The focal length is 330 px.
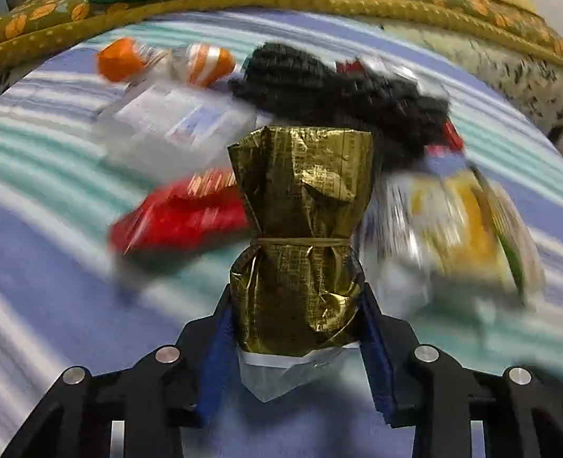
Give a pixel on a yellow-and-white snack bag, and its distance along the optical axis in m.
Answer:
[458,232], 0.132 m

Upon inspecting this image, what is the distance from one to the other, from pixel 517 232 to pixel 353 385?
0.375ft

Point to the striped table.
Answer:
(9, 264)

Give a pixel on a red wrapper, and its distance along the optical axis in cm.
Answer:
(178, 222), 14.5 cm

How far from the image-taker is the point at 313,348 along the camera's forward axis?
0.100m

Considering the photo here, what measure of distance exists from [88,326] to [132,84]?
167mm

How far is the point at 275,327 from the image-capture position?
102mm

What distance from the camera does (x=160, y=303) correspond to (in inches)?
5.74

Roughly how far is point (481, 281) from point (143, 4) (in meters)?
0.452

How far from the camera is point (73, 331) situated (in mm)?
130

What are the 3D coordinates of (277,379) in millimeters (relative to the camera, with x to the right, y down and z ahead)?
(-2, 53, 106)

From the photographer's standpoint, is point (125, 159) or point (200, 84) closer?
point (125, 159)

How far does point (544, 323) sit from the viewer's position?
155 millimetres

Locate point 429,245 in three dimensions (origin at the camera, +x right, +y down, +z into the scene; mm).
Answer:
(65, 8, 132)

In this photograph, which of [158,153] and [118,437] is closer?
[118,437]

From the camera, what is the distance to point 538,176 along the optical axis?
0.239 metres

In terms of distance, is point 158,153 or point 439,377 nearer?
point 439,377

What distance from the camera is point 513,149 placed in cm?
25.6

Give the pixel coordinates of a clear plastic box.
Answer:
(173,121)

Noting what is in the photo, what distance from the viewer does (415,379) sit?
70 mm

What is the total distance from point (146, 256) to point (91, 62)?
25.1 cm
